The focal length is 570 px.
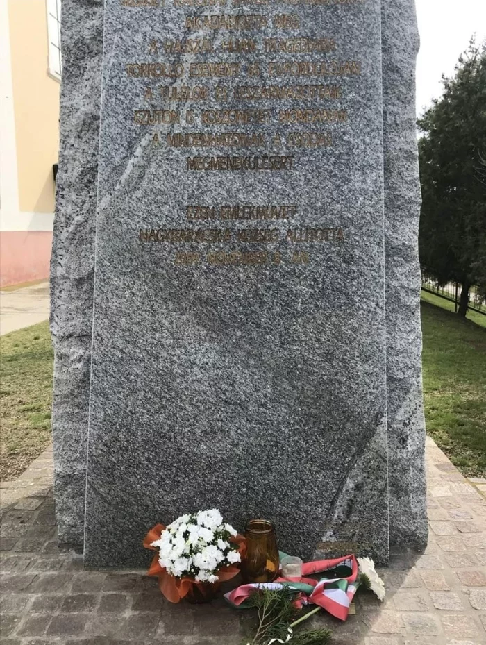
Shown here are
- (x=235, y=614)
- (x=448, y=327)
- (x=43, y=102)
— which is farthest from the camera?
(x=43, y=102)

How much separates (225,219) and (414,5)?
4.76 feet

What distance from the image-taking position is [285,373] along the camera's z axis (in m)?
2.74

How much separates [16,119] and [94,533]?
12.9 metres

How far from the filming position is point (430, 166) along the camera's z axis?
12.0 m

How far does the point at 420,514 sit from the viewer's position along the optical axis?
3.00 m

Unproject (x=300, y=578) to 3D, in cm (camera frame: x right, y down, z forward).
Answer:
(27, 118, 262)

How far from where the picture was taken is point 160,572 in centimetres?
260

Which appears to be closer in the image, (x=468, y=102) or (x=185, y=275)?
(x=185, y=275)

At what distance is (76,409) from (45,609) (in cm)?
97

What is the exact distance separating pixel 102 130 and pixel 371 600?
98.7 inches

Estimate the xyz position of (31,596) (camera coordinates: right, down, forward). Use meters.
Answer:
(-0.98, 1.27, 2.62)

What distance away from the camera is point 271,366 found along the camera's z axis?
274 centimetres

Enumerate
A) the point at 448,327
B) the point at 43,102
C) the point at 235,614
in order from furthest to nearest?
the point at 43,102
the point at 448,327
the point at 235,614

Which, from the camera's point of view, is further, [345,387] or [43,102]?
[43,102]

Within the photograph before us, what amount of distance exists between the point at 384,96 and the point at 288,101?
0.54m

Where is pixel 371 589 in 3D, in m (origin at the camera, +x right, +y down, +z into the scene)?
(0.59, 1.22, 2.59)

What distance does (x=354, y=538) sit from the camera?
9.29 ft

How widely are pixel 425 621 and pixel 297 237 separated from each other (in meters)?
1.78

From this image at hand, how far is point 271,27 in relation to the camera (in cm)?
266

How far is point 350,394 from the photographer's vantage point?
2746 millimetres

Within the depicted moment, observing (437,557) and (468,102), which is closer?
(437,557)

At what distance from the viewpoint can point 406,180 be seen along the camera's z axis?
2.88m
